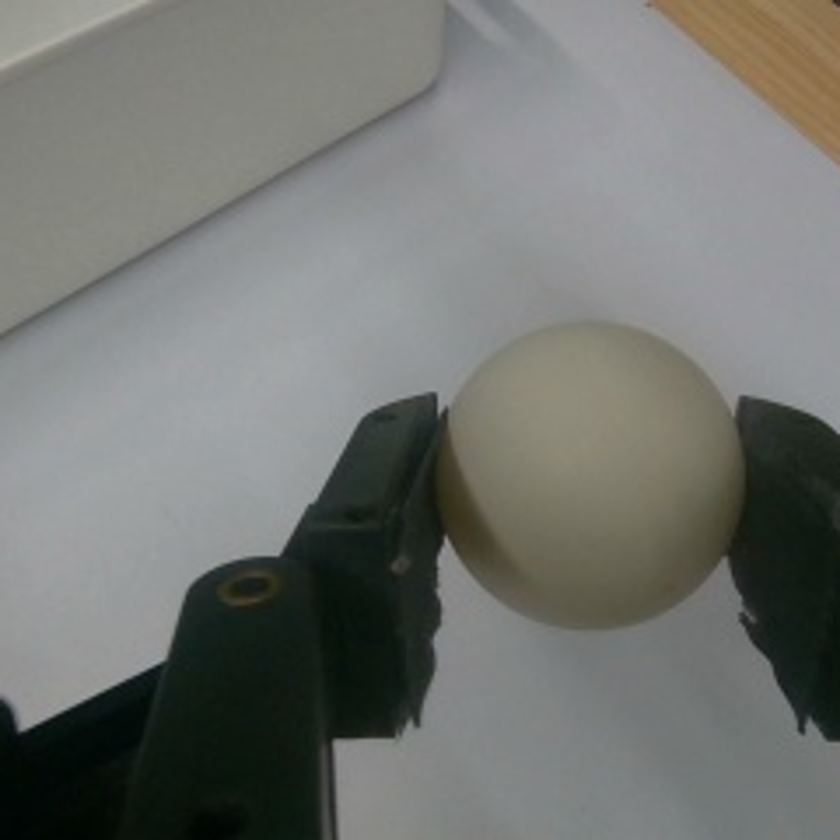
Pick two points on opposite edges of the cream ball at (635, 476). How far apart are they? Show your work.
Actual size ≈ 3.7 cm
Edge pixels: (442, 476), (743, 476)
Size in the image = 743 - 442 = 301 px
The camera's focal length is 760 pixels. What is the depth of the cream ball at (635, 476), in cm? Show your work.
Depth = focal length · actual size / size in the image = 760 · 3.7 / 301 = 9.3 cm
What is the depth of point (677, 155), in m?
0.31
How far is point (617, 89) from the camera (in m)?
0.32
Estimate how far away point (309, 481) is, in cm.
25.2
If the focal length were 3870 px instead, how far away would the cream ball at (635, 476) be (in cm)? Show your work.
Depth = focal length · actual size / size in the image = 3870 · 3.7 / 301 = 47.6 cm
